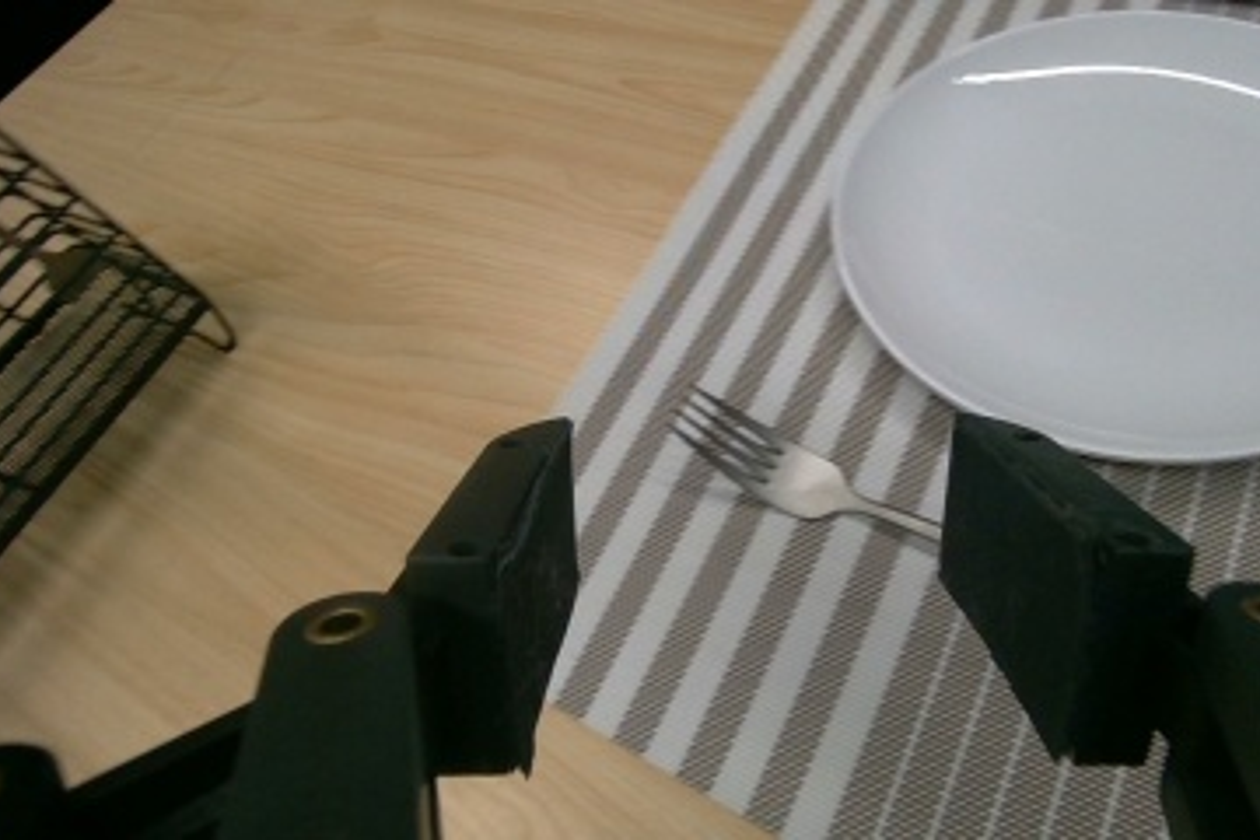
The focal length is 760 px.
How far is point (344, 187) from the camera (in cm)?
38.3
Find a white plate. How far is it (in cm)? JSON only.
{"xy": [1146, 225], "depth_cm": 27.6}
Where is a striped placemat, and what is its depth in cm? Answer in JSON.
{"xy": [799, 645], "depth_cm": 23.4}
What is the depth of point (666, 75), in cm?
37.3
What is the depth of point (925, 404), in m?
0.263
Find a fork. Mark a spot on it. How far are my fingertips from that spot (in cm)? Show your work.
Where the fingertips would meet: at (759, 464), depth ≈ 11.2 cm
Fork: at (782, 463), depth ≈ 26.2 cm
Forward = object depth − fingertip depth = 26.2 − 11.2 = 15.0 cm
Right of the fingertips ≈ 2.0 cm
Down from the fingertips ≈ 0.9 cm
Distance = √(forward² + right² + down²) = √(15.0² + 2.0² + 0.9²) = 15.2 cm
